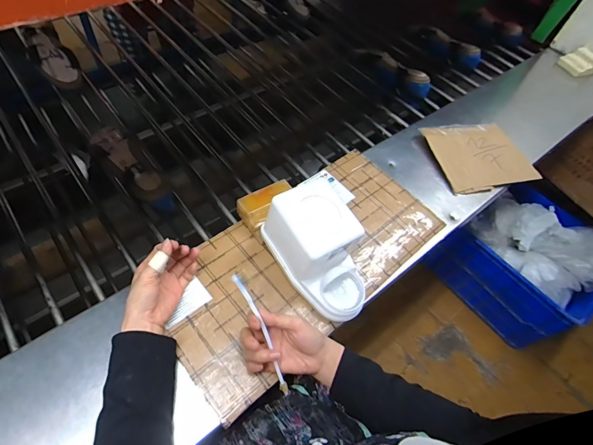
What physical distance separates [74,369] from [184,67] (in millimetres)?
839

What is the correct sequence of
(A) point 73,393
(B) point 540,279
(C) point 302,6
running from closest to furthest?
(A) point 73,393, (C) point 302,6, (B) point 540,279

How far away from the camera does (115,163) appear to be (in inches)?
24.74

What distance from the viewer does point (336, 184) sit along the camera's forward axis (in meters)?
0.67

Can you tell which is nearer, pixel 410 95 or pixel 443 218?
pixel 443 218

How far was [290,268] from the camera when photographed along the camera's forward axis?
527 millimetres

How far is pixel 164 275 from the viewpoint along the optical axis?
49.6 cm

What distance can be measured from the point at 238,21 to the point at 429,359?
135.9 cm

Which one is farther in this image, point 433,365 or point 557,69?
point 433,365

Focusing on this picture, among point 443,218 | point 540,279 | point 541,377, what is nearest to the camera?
point 443,218

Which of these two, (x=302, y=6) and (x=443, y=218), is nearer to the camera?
(x=443, y=218)

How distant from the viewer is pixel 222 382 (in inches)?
17.75

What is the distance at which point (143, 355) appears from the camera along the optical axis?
413 millimetres

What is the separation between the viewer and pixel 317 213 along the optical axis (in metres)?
0.48

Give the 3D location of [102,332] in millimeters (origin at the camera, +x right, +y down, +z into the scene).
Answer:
(-271, 154, 470)

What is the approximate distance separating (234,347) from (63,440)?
0.22 m

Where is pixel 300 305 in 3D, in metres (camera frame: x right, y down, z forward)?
(0.004, 0.127, 0.527)

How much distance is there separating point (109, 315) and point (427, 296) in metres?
1.32

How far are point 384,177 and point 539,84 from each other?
0.85 meters

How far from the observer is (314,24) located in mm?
1128

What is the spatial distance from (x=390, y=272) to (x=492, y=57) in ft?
3.27

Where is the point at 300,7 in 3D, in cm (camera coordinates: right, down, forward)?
(1.0, -69.1, 111.5)

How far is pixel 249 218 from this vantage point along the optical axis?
566 millimetres
